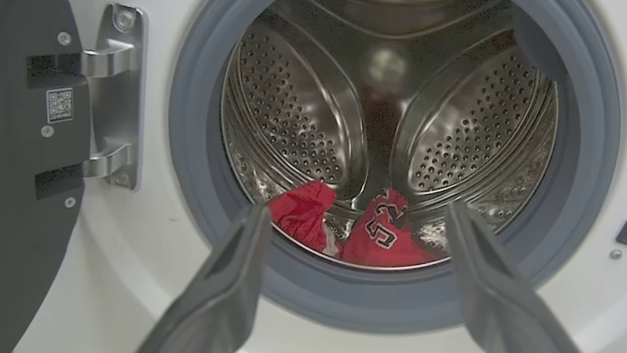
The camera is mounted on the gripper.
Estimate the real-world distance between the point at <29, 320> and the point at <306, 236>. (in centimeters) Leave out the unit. 27.5
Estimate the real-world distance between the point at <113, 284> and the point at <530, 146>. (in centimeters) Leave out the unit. 58.3
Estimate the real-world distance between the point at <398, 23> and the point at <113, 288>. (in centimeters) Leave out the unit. 49.5
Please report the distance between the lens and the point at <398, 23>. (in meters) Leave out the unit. 0.644
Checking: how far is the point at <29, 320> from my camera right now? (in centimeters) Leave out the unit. 33.1
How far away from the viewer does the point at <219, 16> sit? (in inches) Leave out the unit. 12.4
